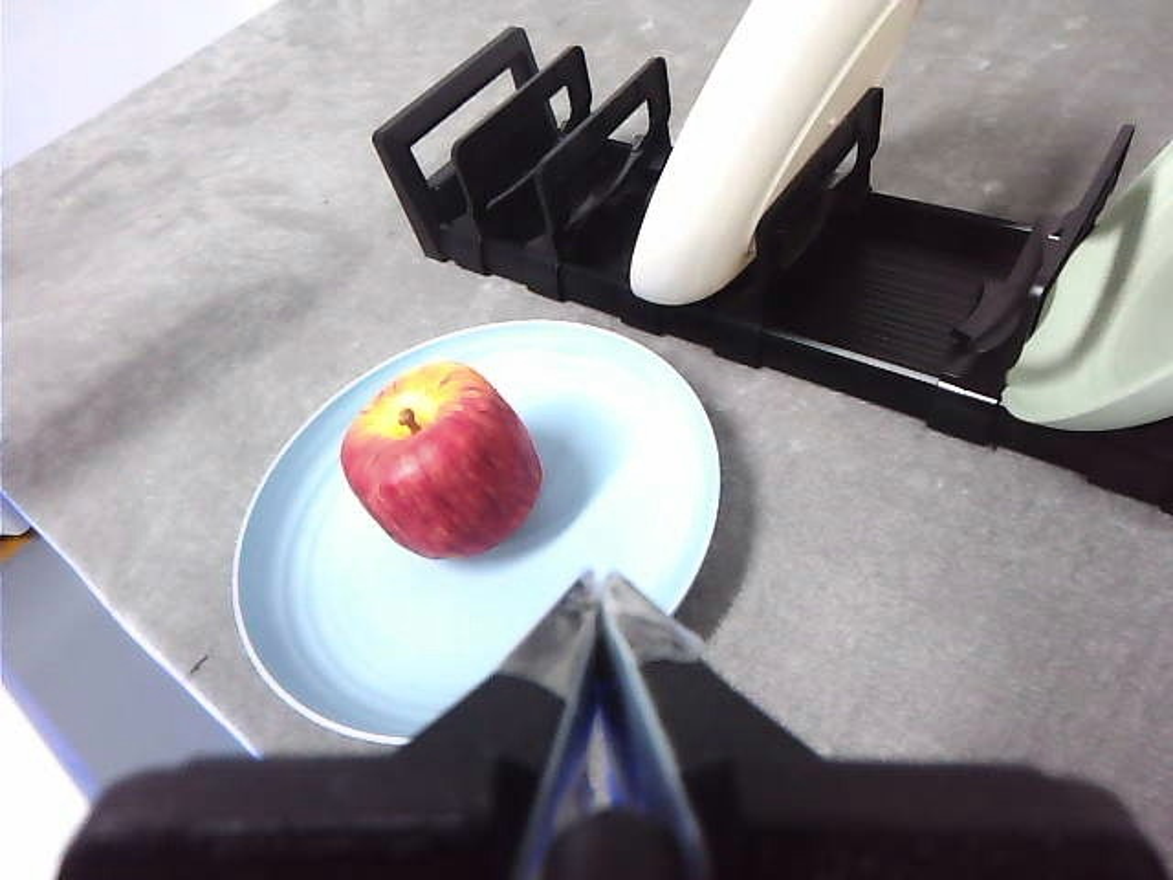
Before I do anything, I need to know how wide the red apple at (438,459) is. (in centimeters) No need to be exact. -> 6 cm
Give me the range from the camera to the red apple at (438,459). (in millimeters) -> 292 mm
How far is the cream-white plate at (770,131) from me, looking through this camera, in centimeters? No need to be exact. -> 26 cm
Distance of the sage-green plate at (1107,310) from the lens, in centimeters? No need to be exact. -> 34 cm
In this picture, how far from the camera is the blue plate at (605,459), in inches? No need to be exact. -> 14 in
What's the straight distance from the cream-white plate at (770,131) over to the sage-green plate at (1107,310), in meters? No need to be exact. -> 0.17 m
